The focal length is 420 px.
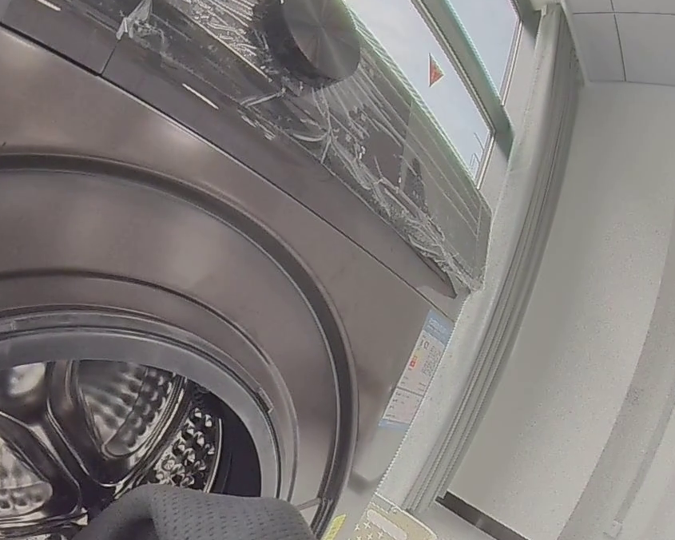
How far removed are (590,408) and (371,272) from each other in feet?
7.498

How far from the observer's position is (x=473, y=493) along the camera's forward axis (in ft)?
7.075

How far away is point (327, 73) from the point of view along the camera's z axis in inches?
8.00

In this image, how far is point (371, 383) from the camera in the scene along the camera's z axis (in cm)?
32.5

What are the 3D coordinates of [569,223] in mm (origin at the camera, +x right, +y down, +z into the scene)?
(1358, -285, 2380)

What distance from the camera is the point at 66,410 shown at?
15.93 inches

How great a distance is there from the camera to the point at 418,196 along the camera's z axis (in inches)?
11.93

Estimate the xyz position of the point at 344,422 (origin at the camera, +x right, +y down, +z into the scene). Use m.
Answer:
(0.009, 0.119, 0.319)

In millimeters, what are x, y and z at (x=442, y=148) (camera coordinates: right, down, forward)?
(86, -96, 338)

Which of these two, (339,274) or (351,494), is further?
(351,494)

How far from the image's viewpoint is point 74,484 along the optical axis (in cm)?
43.2

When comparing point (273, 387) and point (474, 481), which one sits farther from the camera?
point (474, 481)

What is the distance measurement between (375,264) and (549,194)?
235.7 centimetres

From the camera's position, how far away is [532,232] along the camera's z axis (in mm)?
2162

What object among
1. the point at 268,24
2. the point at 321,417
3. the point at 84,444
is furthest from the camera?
the point at 84,444

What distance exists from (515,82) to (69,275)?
255.3cm

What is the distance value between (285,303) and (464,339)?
5.834ft

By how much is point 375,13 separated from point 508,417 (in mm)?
2028

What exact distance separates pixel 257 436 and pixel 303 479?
0.089 metres

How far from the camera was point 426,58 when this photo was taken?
5.351ft

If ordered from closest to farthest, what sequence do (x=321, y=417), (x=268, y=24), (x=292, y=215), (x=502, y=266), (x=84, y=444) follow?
(x=268, y=24) < (x=292, y=215) < (x=321, y=417) < (x=84, y=444) < (x=502, y=266)

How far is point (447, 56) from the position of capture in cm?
174.3

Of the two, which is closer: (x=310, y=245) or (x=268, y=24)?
(x=268, y=24)
